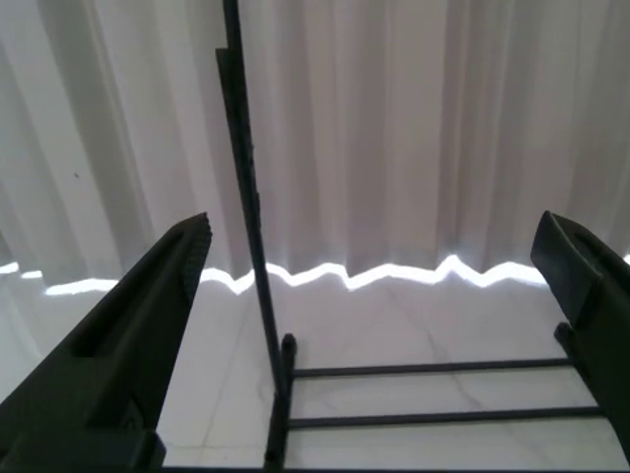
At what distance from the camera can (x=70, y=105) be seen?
3.697ft

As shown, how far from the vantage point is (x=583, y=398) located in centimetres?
91.4

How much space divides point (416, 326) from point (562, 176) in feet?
1.899

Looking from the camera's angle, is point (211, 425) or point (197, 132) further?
point (197, 132)

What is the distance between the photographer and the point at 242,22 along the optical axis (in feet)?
3.370

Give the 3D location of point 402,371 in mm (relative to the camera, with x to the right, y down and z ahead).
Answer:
(211, 324, 1016)

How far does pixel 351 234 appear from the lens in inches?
49.95

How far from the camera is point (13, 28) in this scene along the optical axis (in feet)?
3.418

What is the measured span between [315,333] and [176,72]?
75.8 cm

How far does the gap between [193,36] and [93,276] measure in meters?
0.799

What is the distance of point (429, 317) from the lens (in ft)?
3.847

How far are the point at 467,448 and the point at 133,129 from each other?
1.118m

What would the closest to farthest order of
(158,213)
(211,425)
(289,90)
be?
1. (211,425)
2. (289,90)
3. (158,213)

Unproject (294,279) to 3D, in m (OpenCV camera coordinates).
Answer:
(-0.060, 0.132, 1.326)

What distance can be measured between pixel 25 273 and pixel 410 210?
1.231 meters

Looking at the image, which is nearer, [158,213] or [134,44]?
[134,44]

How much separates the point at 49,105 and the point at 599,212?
154.1 cm

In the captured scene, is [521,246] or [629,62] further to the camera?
[521,246]

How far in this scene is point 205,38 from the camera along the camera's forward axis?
1.054 meters

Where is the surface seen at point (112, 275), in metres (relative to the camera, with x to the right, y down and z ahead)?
(-0.633, 0.122, 1.372)

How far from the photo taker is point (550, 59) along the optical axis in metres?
1.020

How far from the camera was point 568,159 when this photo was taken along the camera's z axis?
1.121 m

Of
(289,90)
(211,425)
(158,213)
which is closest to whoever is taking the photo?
(211,425)
